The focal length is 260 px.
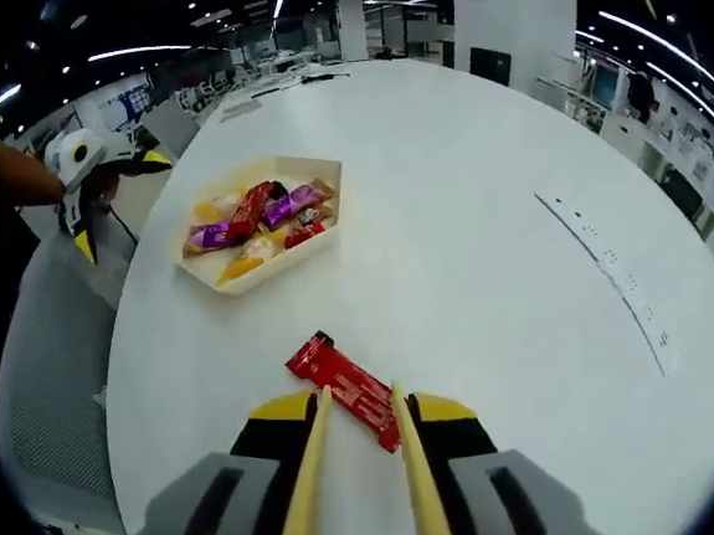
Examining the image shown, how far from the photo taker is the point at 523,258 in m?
0.22

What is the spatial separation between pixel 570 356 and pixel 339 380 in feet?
0.61

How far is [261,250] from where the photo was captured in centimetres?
22.6

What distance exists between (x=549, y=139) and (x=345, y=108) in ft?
1.56

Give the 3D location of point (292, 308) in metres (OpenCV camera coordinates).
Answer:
(-0.054, 0.034, 0.213)

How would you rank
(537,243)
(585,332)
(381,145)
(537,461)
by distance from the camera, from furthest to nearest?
(381,145) → (537,243) → (585,332) → (537,461)

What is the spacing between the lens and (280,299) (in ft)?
0.72

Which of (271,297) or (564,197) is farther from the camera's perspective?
(564,197)

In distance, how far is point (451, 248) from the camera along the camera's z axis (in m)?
0.23

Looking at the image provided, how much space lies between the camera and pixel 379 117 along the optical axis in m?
0.48

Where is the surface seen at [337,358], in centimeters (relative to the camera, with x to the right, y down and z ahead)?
(-1.4, 6.2, 17.0)

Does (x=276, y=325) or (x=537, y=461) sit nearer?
(x=537, y=461)

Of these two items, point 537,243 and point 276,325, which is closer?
point 276,325

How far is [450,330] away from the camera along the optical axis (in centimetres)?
18.4

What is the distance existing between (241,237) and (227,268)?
53mm

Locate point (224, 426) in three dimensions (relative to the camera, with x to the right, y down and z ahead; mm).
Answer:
(-102, 118, 152)

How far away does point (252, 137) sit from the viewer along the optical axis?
0.50 m

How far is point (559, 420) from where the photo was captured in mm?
123

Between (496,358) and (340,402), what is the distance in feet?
0.38

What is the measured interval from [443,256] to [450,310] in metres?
0.06

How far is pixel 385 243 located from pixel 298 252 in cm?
8.2

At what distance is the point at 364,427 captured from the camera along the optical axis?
0.484 ft

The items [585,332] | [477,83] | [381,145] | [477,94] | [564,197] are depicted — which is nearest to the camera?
[585,332]
